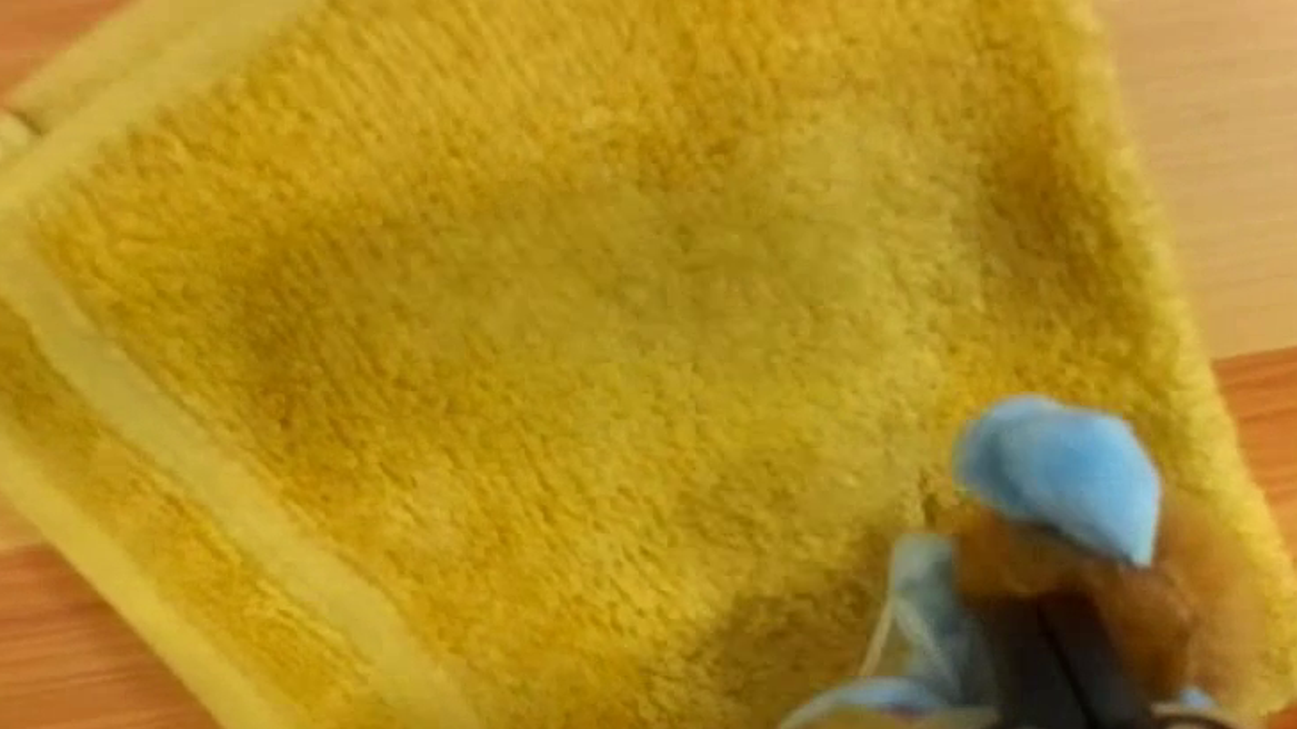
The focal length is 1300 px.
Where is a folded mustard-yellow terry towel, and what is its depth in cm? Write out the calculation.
Location: (662, 354)
Edge pixels: (20, 517), (1155, 209)
Size in the image = √((1155 − 20)² + (517 − 209)²) = 1176 px
Actual size ≈ 18.0 cm
Depth = focal length × actual size / size in the image = 1300 × 18.0 / 1176 = 19.9 cm
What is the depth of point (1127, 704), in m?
0.138
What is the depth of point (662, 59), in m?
0.181
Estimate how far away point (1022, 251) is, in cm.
19.8
